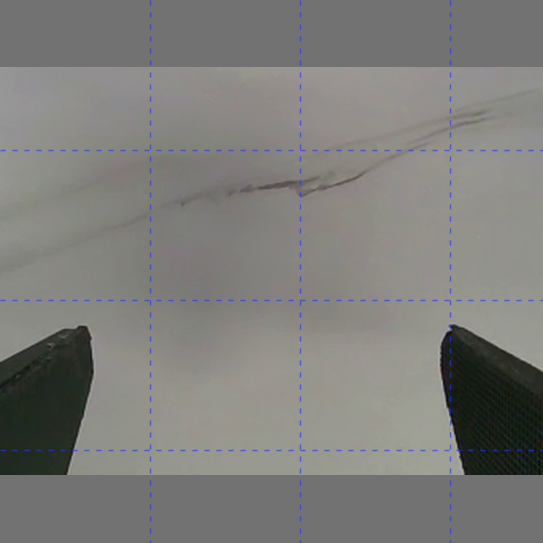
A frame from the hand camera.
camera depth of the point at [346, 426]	24.6 centimeters
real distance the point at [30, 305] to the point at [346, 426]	13.2 centimeters
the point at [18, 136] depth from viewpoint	25.2 centimeters
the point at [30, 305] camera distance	24.1 centimeters
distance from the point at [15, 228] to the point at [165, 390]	8.8 centimeters
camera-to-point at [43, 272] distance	24.3 centimeters
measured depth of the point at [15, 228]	24.5 centimeters
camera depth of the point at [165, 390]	24.1 centimeters
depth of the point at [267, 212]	25.8 centimeters
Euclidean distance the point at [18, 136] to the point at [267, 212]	10.7 centimeters
